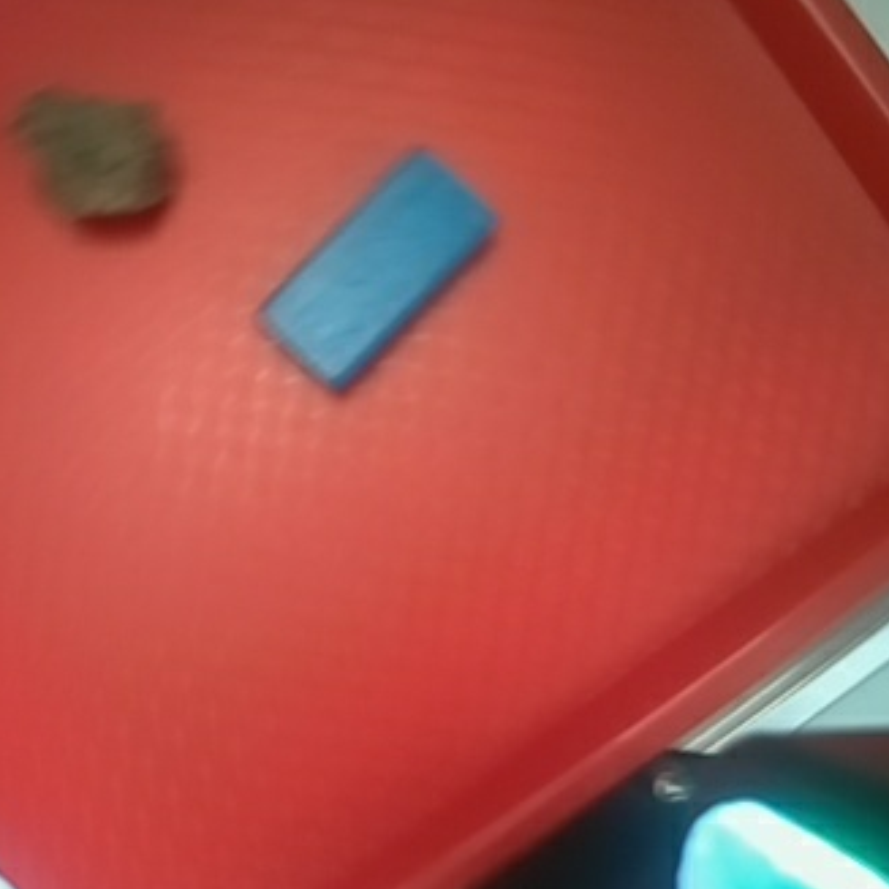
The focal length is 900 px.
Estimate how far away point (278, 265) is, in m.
0.245
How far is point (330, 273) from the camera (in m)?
0.231
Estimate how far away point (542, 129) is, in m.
0.242
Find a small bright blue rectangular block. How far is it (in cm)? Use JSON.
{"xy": [379, 270], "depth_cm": 23.1}
